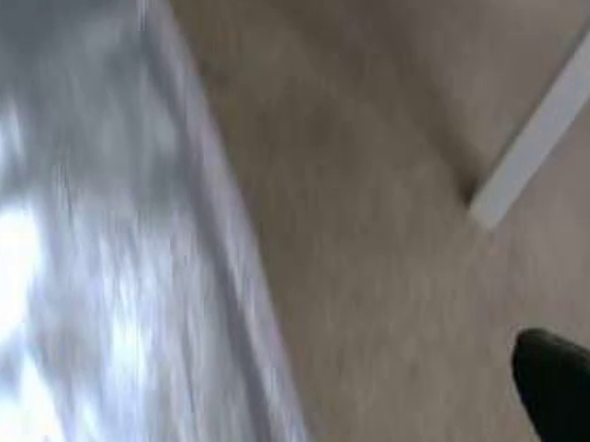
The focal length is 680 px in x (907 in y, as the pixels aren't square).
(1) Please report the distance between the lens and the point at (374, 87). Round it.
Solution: 76 cm
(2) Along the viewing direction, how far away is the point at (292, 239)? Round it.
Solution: 57 cm
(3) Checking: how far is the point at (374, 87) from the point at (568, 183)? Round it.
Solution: 24 cm
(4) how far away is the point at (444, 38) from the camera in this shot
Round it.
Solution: 88 cm
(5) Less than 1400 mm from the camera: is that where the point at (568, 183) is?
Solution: Yes
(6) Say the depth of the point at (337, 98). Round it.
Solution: 72 cm
